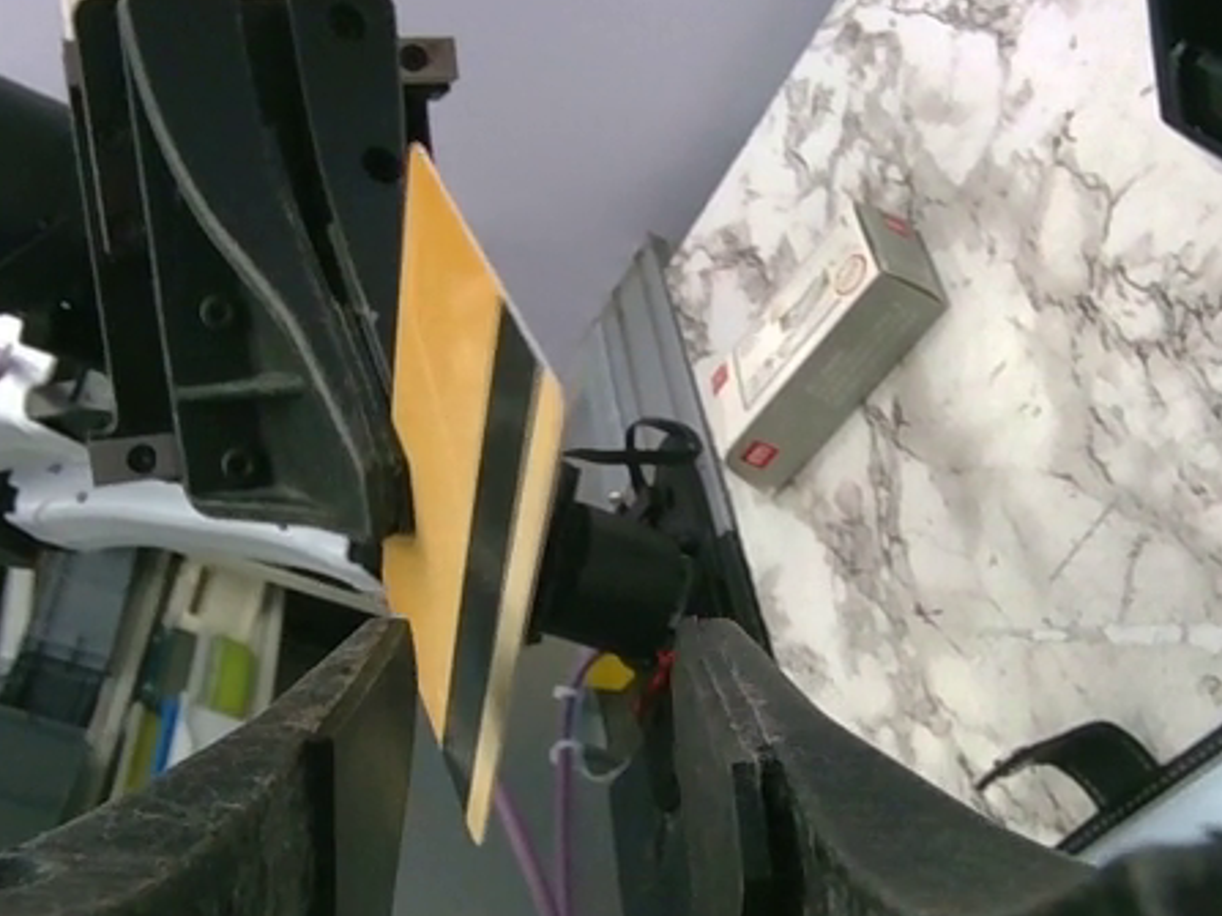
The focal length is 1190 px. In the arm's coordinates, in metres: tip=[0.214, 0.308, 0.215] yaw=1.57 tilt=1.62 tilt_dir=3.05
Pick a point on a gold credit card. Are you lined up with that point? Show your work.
Gold credit card: at (477, 386)
Going straight down, the gripper lands at: (547, 635)
Gap right in the image ≈ 0.021 m (measured in the arm's xy plane; from this camera angle, the point appears left of the landing spot)
Gap up in the image ≈ 0.014 m
Image right, in the arm's axes = (cos(yaw), sin(yaw)) = (cos(1.57), sin(1.57)) = (0.001, 1.000)
Image up, in the arm's axes = (-sin(yaw), cos(yaw)) = (-1.000, 0.001)
Move = gap right × image right + gap up × image up = 0.021 × (0.001, 1.000) + 0.014 × (-1.000, 0.001) = (-0.014, 0.021) m
Goal = tip + move = (0.214, 0.308) + (-0.014, 0.021) = (0.200, 0.329) m
Distance to move = √((-0.014)² + 0.021²) = 0.025 m
Lined up (within 0.02 m)? 0.025 ≥ 0.02, so no
